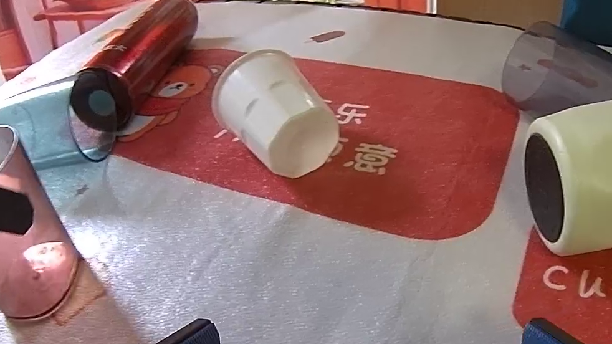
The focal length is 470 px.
Operator: If the white paper cup at x=262, y=98 were turned to face the brown translucent cup at x=27, y=273, would it be facing to the right or left in the photo?
Robot: left
Operator: Claim one: the brown translucent cup at x=27, y=273 sits left of the white paper cup at x=262, y=98. Claim two: the brown translucent cup at x=27, y=273 sits right of the white paper cup at x=262, y=98. Which claim is false, the second claim or the first claim?
Robot: the second claim
